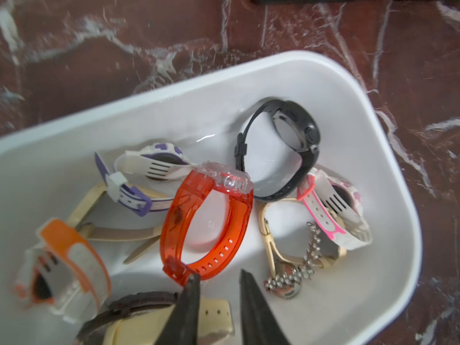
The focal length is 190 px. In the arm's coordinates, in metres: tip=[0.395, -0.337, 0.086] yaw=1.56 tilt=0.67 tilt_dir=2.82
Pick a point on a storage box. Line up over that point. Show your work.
Storage box: pixel (356, 98)
Where the gripper would land: (203, 254)
Offset right in the picture ≈ 0.096 m
Offset up in the picture ≈ 0.102 m
Picture right, in the arm's axes = (cos(yaw), sin(yaw)) = (cos(1.56), sin(1.56)) = (0.011, 1.000)
Picture up, in the arm's axes = (-sin(yaw), cos(yaw)) = (-1.000, 0.011)
Move = offset right × picture right + offset up × picture up = 0.096 × (0.011, 1.000) + 0.102 × (-1.000, 0.011) = (-0.101, 0.097) m
New position = tip + move = (0.395, -0.337) + (-0.101, 0.097) = (0.294, -0.240) m
Length of the move = √((-0.101)² + 0.097²) = 0.140 m
Lined up to begin with (within 0.02 m)? 0.140 ≥ 0.02, so no
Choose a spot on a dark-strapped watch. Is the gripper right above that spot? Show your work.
Dark-strapped watch: pixel (135, 301)
Where the gripper would land: (203, 254)
Offset right in the picture ≈ -0.047 m
Offset up in the picture ≈ -0.026 m
Picture right, in the arm's axes = (cos(yaw), sin(yaw)) = (cos(1.56), sin(1.56)) = (0.011, 1.000)
Picture up, in the arm's axes = (-sin(yaw), cos(yaw)) = (-1.000, 0.011)
Move = offset right × picture right + offset up × picture up = -0.047 × (0.011, 1.000) + (-0.026) × (-1.000, 0.011) = (0.025, -0.047) m
New position = tip + move = (0.395, -0.337) + (0.025, -0.047) = (0.420, -0.384) m
Length of the move = √(0.025² + (-0.047)²) = 0.053 m
Lined up (within 0.02 m)? 0.053 ≥ 0.02, so no
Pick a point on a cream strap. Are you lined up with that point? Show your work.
Cream strap: pixel (213, 317)
Where the gripper would land: (203, 254)
Offset right in the picture ≈ 0.000 m
Offset up in the picture ≈ -0.024 m
Picture right, in the arm's axes = (cos(yaw), sin(yaw)) = (cos(1.56), sin(1.56)) = (0.011, 1.000)
Picture up, in the arm's axes = (-sin(yaw), cos(yaw)) = (-1.000, 0.011)
Move = offset right × picture right + offset up × picture up = 0.000 × (0.011, 1.000) + (-0.024) × (-1.000, 0.011) = (0.024, 0.000) m
New position = tip + move = (0.395, -0.337) + (0.024, 0.000) = (0.419, -0.337) m
Length of the move = √(0.024² + 0.000²) = 0.024 m
Lined up (within 0.02 m)? 0.024 ≥ 0.02, so no
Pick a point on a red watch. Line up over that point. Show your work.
Red watch: pixel (175, 220)
Where the gripper would land: (203, 254)
Offset right in the picture ≈ -0.022 m
Offset up in the picture ≈ 0.026 m
Picture right, in the arm's axes = (cos(yaw), sin(yaw)) = (cos(1.56), sin(1.56)) = (0.011, 1.000)
Picture up, in the arm's axes = (-sin(yaw), cos(yaw)) = (-1.000, 0.011)
Move = offset right × picture right + offset up × picture up = -0.022 × (0.011, 1.000) + 0.026 × (-1.000, 0.011) = (-0.026, -0.022) m
New position = tip + move = (0.395, -0.337) + (-0.026, -0.022) = (0.369, -0.359) m
Length of the move = √((-0.026)² + (-0.022)²) = 0.034 m
Lined up to begin with (within 0.02 m)? 0.034 ≥ 0.02, so no
